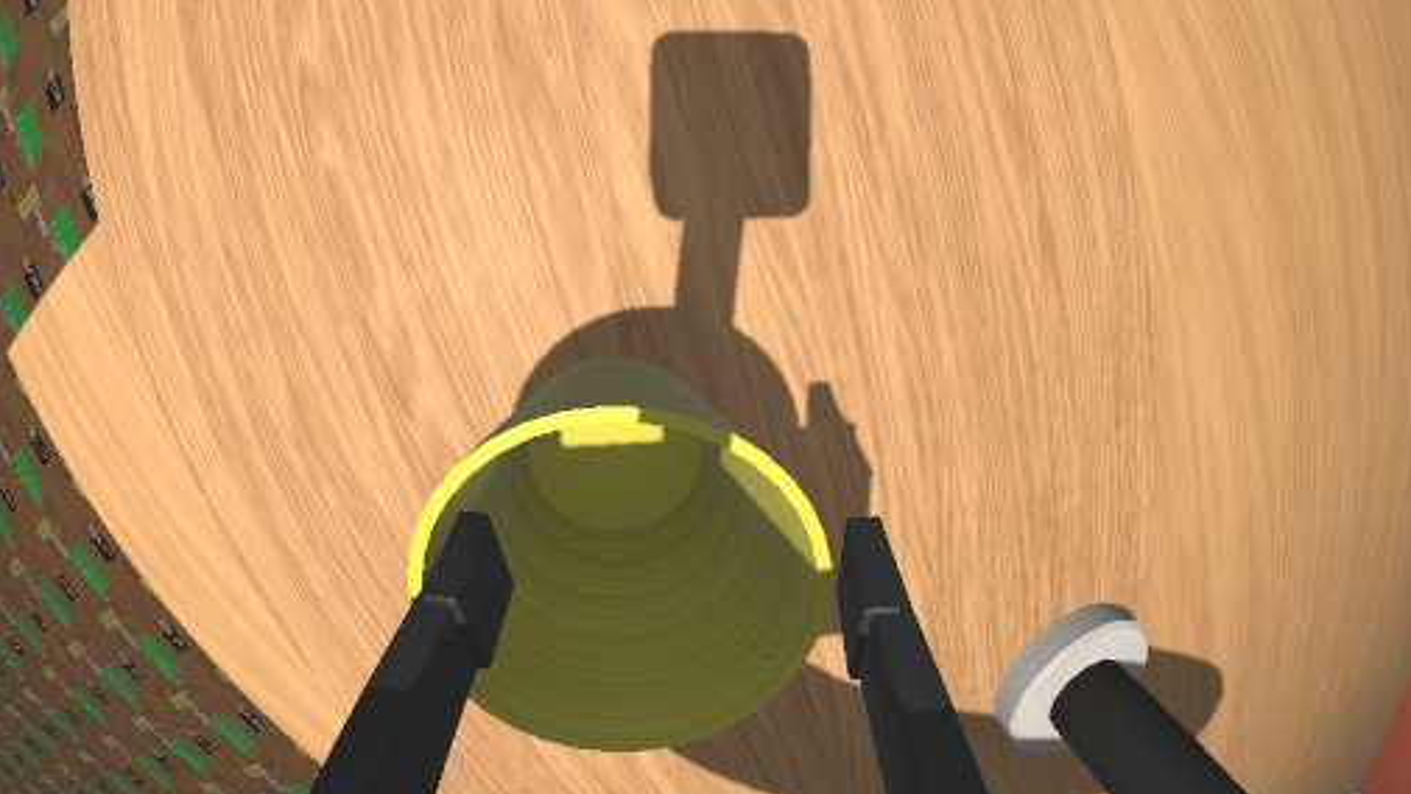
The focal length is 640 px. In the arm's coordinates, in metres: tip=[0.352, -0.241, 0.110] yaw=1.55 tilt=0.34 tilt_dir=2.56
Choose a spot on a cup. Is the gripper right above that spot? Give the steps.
Cup: at (635, 563)
Spot straight below the gripper: (645, 429)
Offset right in the picture ≈ -0.006 m
Offset up in the picture ≈ -0.039 m
Picture right, in the arm's axes = (cos(yaw), sin(yaw)) = (cos(1.55), sin(1.55)) = (0.021, 1.000)
Picture up, in the arm's axes = (-sin(yaw), cos(yaw)) = (-1.000, 0.021)
Move = offset right × picture right + offset up × picture up = -0.006 × (0.021, 1.000) + (-0.039) × (-1.000, 0.021) = (0.039, -0.007) m
Goal = tip + move = (0.352, -0.241) + (0.039, -0.007) = (0.391, -0.248) m
Length of the move = √(0.039² + (-0.007)²) = 0.040 m
Lined up (within 0.02 m)? 0.040 ≥ 0.02, so no
